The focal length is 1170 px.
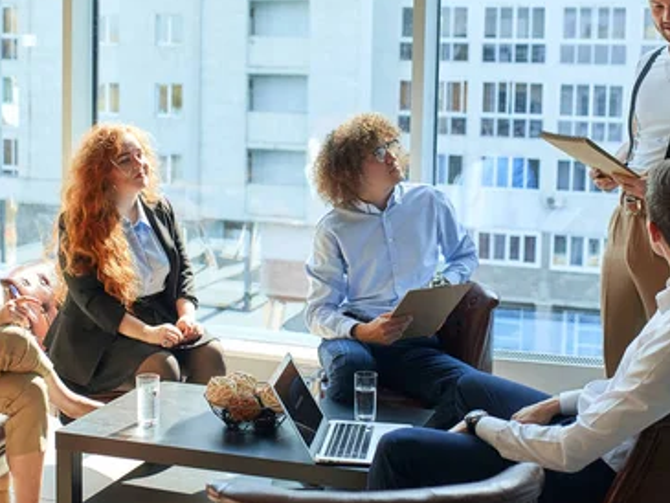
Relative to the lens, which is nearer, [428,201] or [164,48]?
[428,201]

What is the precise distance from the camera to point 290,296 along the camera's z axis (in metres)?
5.31

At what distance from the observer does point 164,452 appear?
301cm

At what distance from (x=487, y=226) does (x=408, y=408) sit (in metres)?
1.41

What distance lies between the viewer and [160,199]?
14.1 feet

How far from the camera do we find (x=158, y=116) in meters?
5.31

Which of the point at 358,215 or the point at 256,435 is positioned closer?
the point at 256,435

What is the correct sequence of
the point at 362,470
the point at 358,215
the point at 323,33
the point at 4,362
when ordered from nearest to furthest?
the point at 362,470 < the point at 4,362 < the point at 358,215 < the point at 323,33

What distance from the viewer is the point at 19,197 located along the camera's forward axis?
571cm

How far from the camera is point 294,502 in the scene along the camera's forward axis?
1.97 meters

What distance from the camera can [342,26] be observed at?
4.95 meters

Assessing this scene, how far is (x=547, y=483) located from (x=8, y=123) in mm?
3805

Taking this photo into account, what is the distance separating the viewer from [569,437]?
257 cm

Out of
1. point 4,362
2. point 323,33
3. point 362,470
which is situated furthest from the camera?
point 323,33

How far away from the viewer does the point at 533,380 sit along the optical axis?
15.5ft

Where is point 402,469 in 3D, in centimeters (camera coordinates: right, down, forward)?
(15, 48, 261)

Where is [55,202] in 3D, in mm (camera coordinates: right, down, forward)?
(-1348, -235, 5632)

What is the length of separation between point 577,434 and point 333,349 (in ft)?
4.57

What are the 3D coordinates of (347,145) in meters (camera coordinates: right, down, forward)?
(0.04, -0.36, 4.02)

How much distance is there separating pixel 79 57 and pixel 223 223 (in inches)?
40.4

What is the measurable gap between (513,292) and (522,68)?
921mm

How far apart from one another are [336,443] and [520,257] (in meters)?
2.00

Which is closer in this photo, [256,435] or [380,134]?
[256,435]
